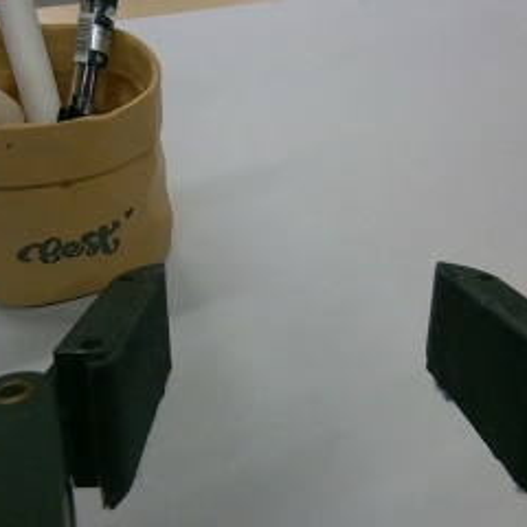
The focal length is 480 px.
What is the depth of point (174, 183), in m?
0.238
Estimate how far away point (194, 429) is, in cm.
15.4
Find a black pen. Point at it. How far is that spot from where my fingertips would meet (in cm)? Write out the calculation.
Where the fingertips would meet: pixel (303, 291), depth ≈ 11.2 cm
Black pen: pixel (84, 75), depth ≈ 15.9 cm
Ahead = object depth - fingertip depth = 15.9 - 11.2 = 4.7 cm
Right of the fingertips ≈ -6.9 cm
Down from the fingertips ≈ -7.0 cm
Distance = sqrt(ahead^2 + right^2 + down^2) = sqrt(4.7^2 + (-6.9)^2 + (-7.0)^2) = 10.9 cm
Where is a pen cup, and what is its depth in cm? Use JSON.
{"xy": [58, 218], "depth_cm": 14.9}
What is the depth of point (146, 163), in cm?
15.7
